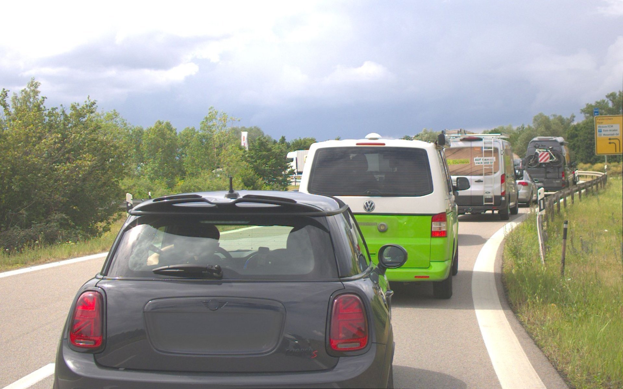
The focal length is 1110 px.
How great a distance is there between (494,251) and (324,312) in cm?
1634

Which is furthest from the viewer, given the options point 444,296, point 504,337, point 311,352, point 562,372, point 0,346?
point 444,296

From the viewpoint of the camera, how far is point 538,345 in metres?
10.0

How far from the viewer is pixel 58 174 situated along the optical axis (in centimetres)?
3284

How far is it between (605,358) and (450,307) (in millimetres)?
3686

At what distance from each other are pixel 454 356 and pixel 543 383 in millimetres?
1265

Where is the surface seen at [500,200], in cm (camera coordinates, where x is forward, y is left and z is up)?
(3218, -554, -28)

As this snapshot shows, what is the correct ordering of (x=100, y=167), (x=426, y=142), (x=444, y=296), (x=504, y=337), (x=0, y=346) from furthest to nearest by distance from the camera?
1. (x=100, y=167)
2. (x=426, y=142)
3. (x=444, y=296)
4. (x=504, y=337)
5. (x=0, y=346)

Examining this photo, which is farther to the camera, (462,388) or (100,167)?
(100,167)

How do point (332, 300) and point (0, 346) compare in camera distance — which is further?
point (0, 346)

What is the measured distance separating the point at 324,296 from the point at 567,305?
7891 mm

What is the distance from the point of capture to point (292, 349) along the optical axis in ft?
17.0

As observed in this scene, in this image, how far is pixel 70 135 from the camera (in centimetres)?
2969

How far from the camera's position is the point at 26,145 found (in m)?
29.8

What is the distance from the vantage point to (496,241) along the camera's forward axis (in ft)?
78.2

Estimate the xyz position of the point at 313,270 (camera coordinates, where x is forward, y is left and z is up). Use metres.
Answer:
(5.29, -0.02, -0.38)

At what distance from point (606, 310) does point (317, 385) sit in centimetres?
783

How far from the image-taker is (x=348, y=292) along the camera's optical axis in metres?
5.30

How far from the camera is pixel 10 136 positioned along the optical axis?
28160mm

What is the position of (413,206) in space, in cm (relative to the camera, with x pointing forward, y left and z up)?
(1252, -117, -17)

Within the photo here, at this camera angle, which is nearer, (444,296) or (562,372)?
(562,372)

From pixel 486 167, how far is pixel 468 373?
79.5 ft

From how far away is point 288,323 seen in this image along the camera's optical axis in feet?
17.3
